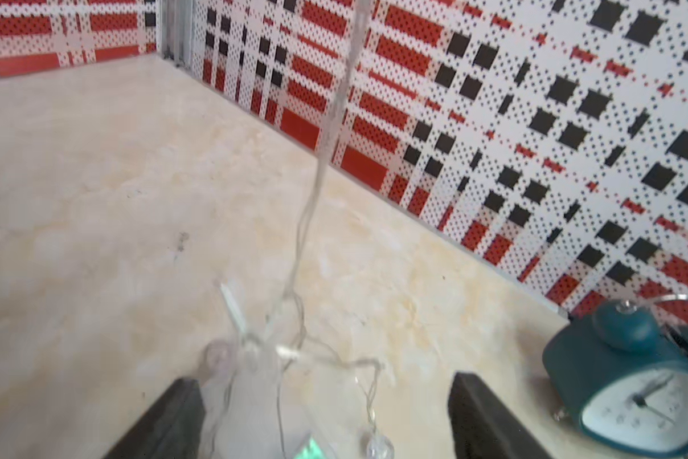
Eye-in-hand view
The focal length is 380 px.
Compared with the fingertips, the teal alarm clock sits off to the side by 19.5 cm to the right.
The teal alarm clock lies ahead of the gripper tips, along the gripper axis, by 10.5 cm.
